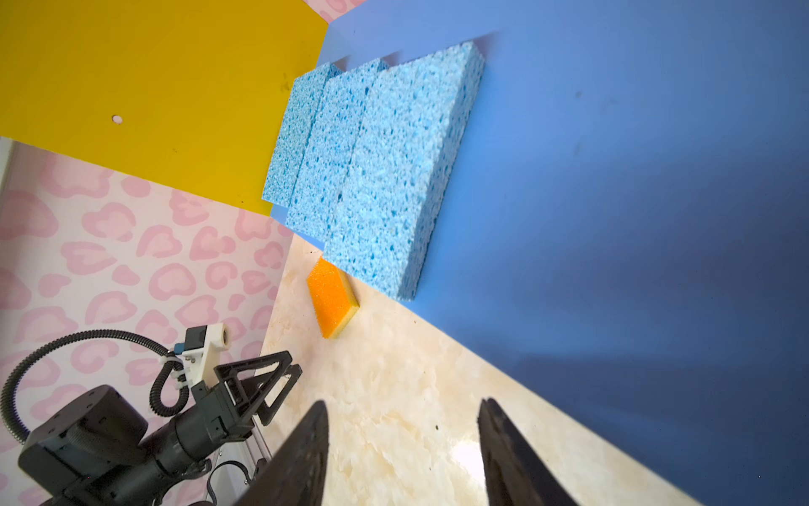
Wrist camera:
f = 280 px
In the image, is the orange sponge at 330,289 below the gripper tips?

no

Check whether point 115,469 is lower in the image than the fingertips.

yes

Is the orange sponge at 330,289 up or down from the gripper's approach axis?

down

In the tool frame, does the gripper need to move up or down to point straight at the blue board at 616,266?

up

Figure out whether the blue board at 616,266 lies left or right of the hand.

right

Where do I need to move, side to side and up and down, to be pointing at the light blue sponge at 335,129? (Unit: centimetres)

4.7 cm to the left, then 7.0 cm up

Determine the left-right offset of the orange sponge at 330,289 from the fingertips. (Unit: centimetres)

10.4 cm to the left

